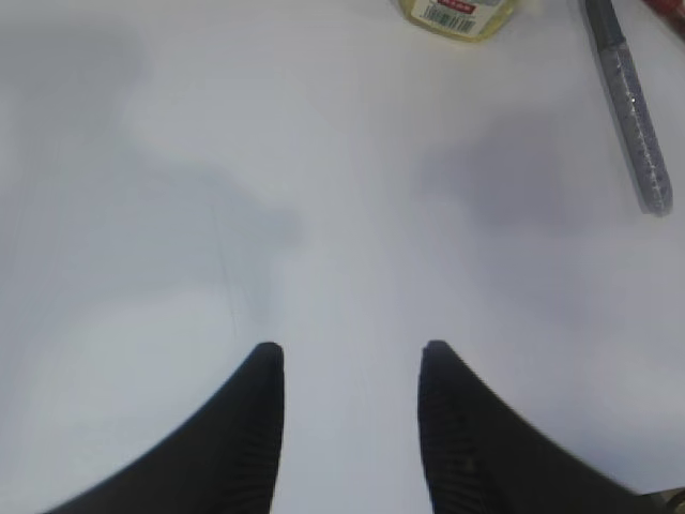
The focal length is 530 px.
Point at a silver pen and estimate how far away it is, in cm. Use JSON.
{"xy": [653, 181], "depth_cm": 28.9}
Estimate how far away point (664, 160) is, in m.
0.300
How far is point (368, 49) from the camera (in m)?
0.291
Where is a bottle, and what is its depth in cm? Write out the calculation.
Position in the image: (469, 20)
Edges: (410, 20), (505, 20)
Size in the image = 505 − 410 = 95 px
Actual size ≈ 5.0 cm
Distance from the camera = focal length × actual size / size in the image = 530 × 5.0 / 95 = 27.9 cm
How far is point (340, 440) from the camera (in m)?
0.280
